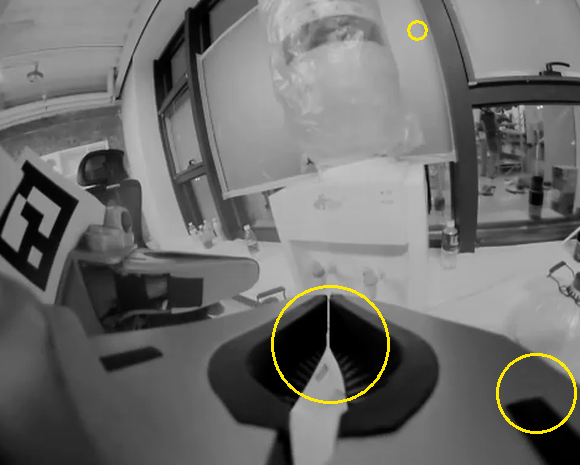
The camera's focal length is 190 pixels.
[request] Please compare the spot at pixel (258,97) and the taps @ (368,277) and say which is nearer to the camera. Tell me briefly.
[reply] The nearer one is the taps @ (368,277).
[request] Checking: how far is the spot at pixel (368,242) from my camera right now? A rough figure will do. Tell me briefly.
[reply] That's 28 centimetres.
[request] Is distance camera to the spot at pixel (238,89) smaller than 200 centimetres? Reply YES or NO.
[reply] YES
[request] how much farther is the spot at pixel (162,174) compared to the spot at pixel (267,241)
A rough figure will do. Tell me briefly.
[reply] Something like 49 centimetres.
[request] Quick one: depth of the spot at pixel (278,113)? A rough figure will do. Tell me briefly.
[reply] 95 centimetres or so.
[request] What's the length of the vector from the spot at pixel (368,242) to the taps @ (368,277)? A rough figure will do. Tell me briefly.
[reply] They're about 6 centimetres apart.
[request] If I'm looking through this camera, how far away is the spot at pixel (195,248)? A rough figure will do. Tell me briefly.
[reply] Estimated at 174 centimetres.
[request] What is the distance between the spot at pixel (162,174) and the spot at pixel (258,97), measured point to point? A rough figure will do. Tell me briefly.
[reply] 154 centimetres or so.
